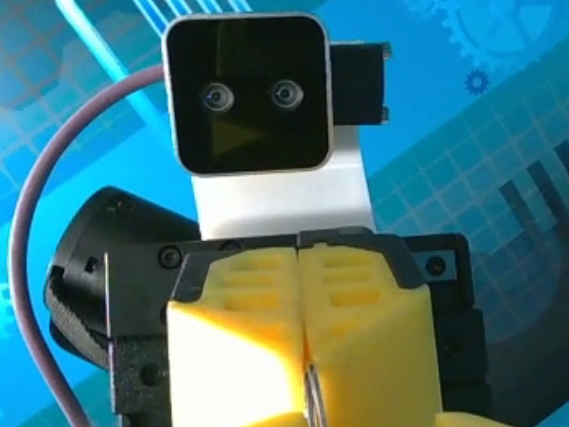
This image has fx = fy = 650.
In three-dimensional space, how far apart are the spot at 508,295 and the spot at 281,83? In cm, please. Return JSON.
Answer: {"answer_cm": 69.6}
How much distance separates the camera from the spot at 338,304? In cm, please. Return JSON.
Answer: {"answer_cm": 12.5}
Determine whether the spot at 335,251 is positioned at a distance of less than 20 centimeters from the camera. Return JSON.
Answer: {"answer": true}
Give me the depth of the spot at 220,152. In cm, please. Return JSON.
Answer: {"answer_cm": 18.1}
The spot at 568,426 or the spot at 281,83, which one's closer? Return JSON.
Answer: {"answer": "spot at 281,83"}
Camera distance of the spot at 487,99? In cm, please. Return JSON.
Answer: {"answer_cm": 74.1}
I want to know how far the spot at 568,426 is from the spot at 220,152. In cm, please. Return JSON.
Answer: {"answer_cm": 79.4}
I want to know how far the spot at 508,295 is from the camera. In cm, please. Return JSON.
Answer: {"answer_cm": 79.4}
